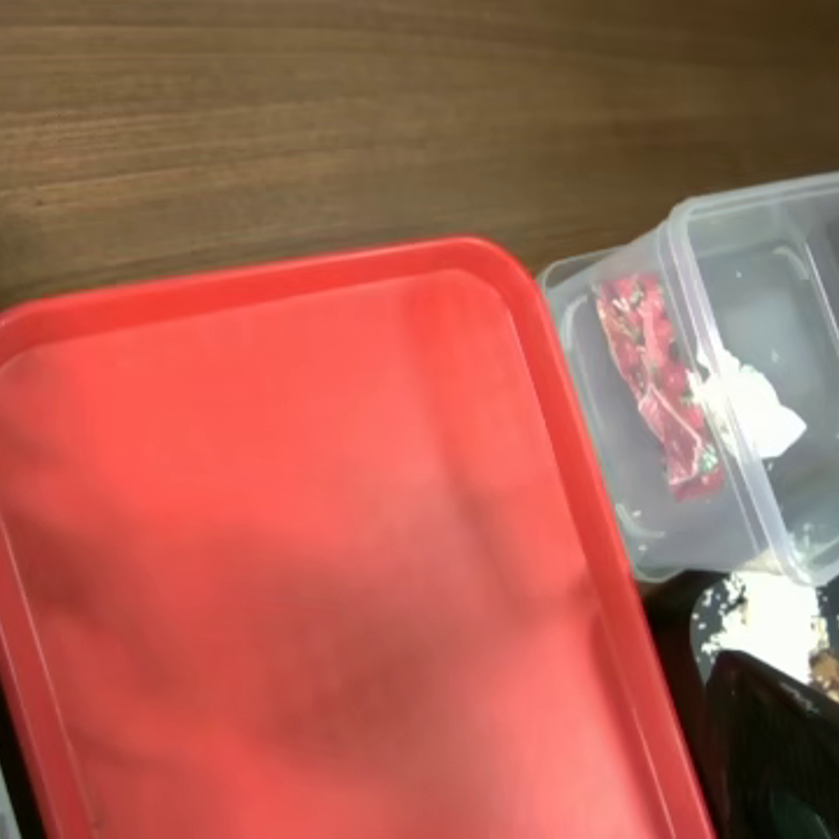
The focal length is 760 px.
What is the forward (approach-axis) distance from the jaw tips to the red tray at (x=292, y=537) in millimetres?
Looks like 200mm.
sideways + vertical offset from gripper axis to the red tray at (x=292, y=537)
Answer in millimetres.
The gripper should go 21mm left and 116mm down.
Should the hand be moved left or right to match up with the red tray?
Looks like left.
